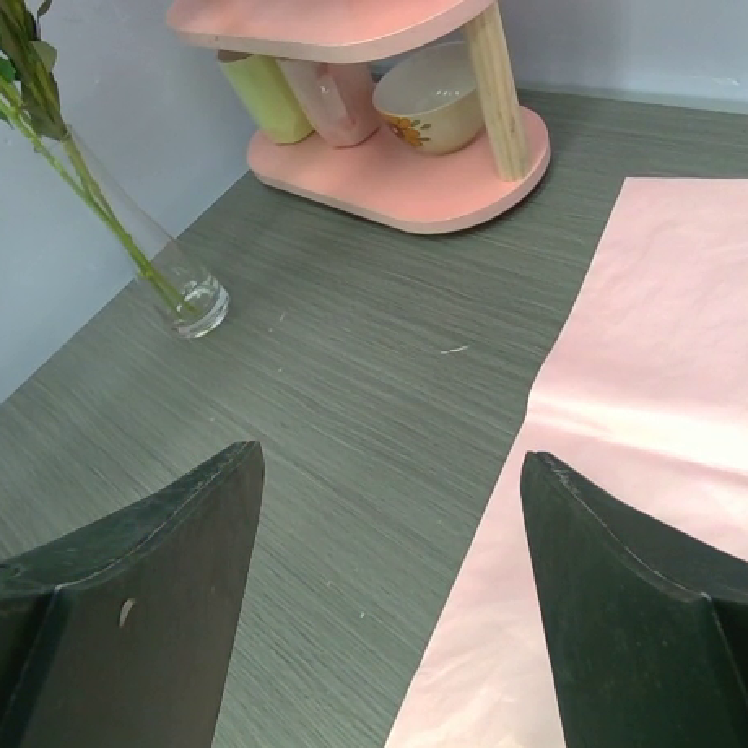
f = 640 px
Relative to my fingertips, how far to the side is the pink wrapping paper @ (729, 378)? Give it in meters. 0.215 to the right
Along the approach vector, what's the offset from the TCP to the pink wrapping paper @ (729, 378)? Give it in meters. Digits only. 0.188
